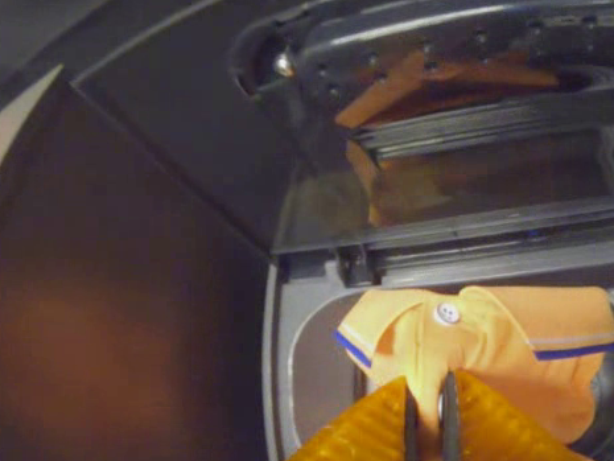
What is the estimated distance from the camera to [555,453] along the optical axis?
0.080m

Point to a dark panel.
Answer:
[106, 325]

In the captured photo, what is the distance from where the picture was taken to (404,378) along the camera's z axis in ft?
0.450

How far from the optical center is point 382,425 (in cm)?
11.1

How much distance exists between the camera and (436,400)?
125mm

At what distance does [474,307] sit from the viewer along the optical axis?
0.473ft

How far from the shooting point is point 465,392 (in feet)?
0.392

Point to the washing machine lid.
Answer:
(505,112)
